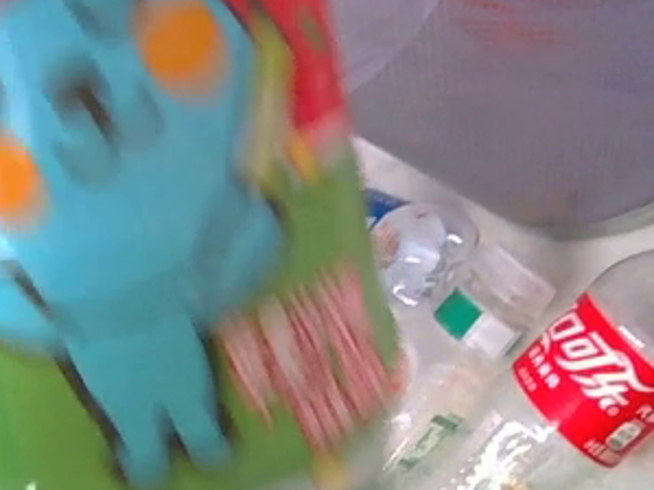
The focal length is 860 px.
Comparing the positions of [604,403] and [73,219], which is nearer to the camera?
[73,219]

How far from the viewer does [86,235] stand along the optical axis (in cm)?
8.0

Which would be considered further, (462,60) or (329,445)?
(462,60)

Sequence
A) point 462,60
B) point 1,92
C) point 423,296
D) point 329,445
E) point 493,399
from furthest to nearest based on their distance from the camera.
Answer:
1. point 423,296
2. point 493,399
3. point 462,60
4. point 329,445
5. point 1,92

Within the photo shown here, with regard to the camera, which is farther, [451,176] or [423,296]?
[423,296]

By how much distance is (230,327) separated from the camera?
0.285 ft

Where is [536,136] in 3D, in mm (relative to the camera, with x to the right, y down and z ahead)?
(83, -42, 343)

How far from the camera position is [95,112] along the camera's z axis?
0.253 ft

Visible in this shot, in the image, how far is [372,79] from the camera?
0.31 meters

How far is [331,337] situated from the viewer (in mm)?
95

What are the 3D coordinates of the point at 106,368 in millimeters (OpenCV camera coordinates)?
(-22, 12, 84)

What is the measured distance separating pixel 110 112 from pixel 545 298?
1.167 ft

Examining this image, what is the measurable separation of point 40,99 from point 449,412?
0.34 meters

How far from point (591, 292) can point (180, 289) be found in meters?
0.29

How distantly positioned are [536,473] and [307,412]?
283 millimetres

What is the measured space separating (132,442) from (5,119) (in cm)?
3.4

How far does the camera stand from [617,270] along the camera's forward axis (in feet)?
1.16

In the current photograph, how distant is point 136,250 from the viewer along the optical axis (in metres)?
0.08

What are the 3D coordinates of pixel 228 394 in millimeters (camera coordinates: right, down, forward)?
(-10, 16, 88)

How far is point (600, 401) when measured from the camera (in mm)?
332

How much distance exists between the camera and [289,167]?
0.291 ft

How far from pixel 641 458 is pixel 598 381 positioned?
2.41 inches

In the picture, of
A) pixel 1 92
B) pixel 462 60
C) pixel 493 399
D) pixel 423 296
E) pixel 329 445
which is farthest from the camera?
pixel 423 296
